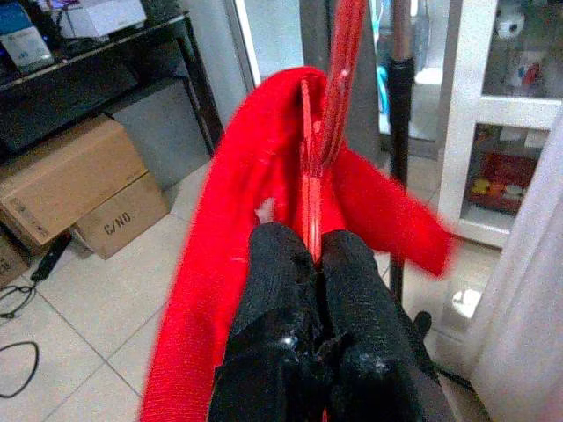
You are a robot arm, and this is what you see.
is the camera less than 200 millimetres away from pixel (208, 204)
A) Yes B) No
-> A) Yes
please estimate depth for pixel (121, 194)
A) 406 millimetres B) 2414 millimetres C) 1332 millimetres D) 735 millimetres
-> C) 1332 millimetres
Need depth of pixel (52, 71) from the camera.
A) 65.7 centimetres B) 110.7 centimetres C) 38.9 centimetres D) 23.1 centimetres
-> B) 110.7 centimetres
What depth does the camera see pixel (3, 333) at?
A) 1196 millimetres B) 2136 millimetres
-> A) 1196 millimetres
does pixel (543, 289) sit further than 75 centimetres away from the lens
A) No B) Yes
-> A) No
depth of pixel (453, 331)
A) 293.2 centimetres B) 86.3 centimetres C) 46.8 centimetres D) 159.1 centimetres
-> B) 86.3 centimetres
